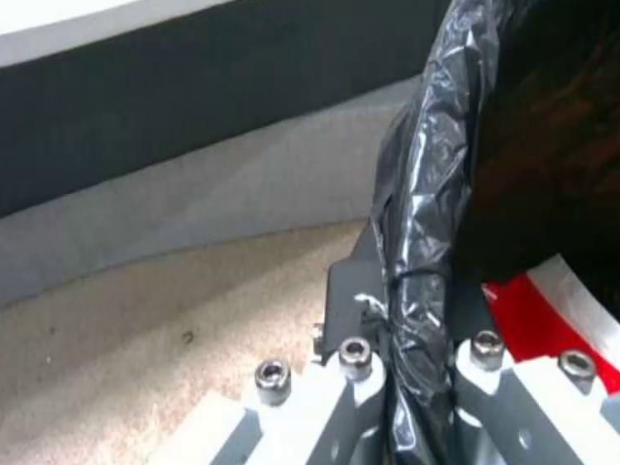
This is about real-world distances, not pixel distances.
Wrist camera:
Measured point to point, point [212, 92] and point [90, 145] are 13 cm apart.
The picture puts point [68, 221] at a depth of 53 cm.
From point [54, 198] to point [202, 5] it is 23 cm.
